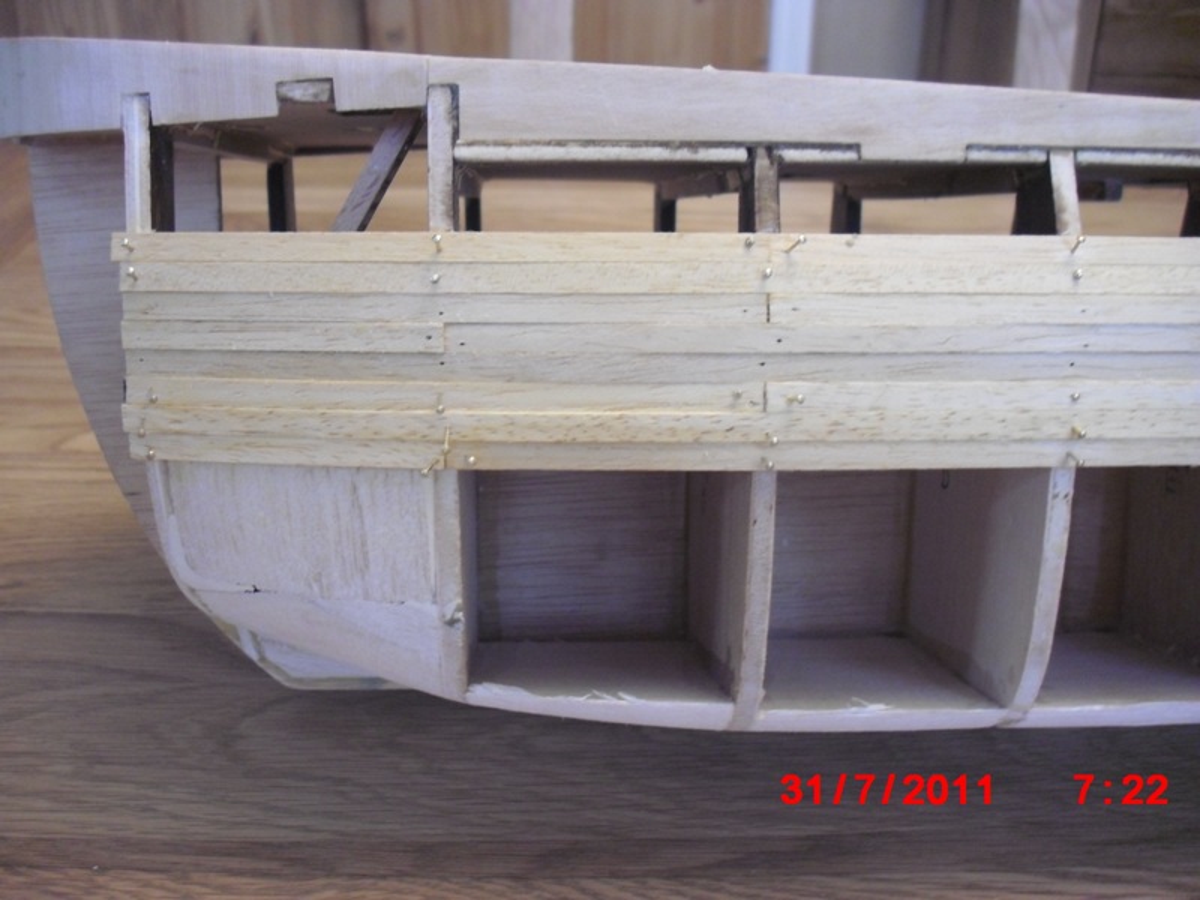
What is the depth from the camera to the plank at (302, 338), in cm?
26.7
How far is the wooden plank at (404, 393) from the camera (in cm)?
26.6
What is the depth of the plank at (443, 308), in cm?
26.6
